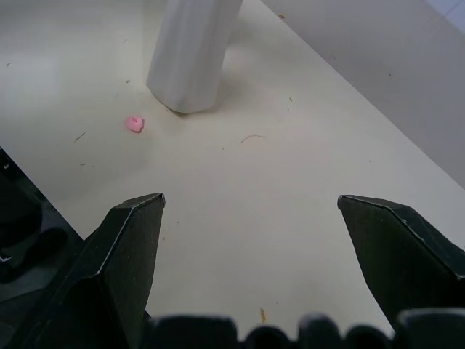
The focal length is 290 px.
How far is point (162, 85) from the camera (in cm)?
28.5
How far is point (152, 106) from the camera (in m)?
0.300
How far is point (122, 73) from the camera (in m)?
0.305
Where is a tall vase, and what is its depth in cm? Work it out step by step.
Location: (190, 50)
Endpoints: (156, 41), (223, 60)
Apparent span = √((223 − 156)² + (60 − 41)²) = 70 px
Real span ≈ 6.1 cm
Depth = focal length × real span / apparent span = 290 × 6.1 / 70 = 25.3 cm
